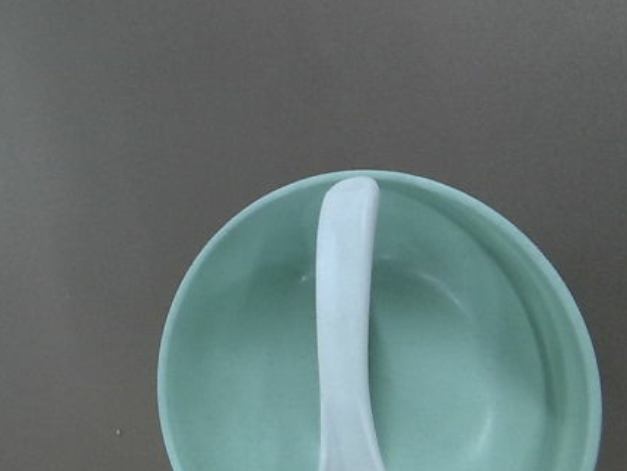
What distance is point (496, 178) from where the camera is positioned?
25.1cm

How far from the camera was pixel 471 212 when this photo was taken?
19.9 centimetres

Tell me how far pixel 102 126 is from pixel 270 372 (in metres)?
0.140

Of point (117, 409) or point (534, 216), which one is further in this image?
point (117, 409)

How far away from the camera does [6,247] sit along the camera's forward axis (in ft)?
1.033

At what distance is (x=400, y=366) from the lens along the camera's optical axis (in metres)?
0.250

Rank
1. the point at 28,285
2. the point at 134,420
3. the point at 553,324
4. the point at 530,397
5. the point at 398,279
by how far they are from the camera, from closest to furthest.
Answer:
1. the point at 553,324
2. the point at 530,397
3. the point at 398,279
4. the point at 134,420
5. the point at 28,285

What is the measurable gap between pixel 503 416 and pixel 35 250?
21.7 centimetres

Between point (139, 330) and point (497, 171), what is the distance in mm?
161

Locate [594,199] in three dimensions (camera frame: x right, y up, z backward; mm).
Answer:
(97, 13, -241)

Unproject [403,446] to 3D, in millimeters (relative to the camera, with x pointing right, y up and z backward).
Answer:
(33, -77, -247)

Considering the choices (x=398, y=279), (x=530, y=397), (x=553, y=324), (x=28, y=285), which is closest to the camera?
(x=553, y=324)

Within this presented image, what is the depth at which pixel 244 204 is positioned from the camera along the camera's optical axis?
280mm

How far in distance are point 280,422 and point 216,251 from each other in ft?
0.242

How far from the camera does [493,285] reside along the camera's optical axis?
0.746 ft

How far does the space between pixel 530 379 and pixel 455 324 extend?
0.101ft

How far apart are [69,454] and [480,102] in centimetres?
22.9

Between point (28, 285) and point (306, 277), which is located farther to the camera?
point (28, 285)

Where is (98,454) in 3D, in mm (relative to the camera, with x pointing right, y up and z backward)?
(-95, -97, -290)

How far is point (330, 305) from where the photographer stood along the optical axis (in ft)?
0.624

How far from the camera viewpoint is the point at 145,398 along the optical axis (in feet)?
0.937

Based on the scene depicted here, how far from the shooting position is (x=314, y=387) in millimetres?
256

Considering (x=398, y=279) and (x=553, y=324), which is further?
(x=398, y=279)
